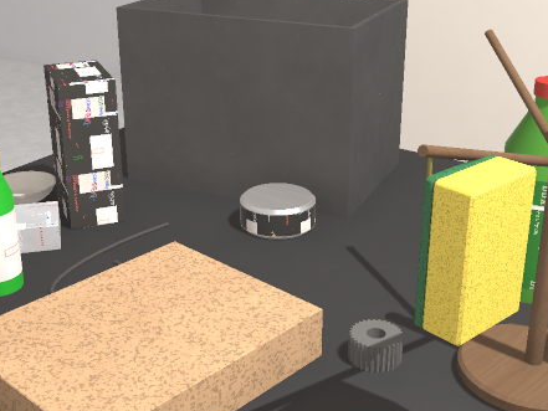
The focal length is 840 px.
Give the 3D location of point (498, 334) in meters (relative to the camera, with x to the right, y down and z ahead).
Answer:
(0.191, 0.109, 0.716)

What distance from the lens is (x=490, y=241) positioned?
19.77 inches

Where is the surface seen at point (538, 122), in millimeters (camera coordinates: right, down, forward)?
(199, -63, 629)

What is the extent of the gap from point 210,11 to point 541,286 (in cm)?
67.6

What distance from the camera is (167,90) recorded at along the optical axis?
1003 millimetres

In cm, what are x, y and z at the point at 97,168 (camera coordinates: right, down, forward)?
(-19.4, -4.1, 92.1)

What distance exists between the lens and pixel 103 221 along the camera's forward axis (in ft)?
3.11

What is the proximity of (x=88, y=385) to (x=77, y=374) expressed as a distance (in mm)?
17

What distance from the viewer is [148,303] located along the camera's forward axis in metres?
0.70

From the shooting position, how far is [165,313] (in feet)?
2.25

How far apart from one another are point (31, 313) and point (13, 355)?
0.06 m

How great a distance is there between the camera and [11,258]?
2.615ft

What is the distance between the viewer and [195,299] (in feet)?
2.31

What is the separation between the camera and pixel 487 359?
68.2 centimetres

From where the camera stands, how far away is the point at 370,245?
2.962 ft
